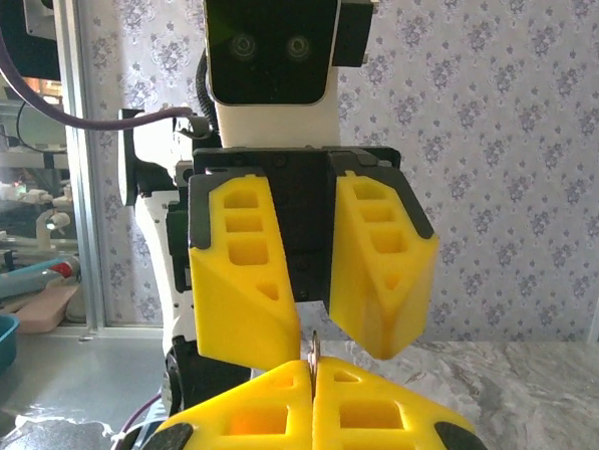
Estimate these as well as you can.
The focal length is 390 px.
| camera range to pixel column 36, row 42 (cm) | 73.6 |
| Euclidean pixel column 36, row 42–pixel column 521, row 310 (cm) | 108.0 |
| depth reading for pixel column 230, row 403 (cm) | 7.1 |
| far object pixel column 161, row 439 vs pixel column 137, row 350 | pixel column 137, row 350 |
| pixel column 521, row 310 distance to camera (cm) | 79.4 |
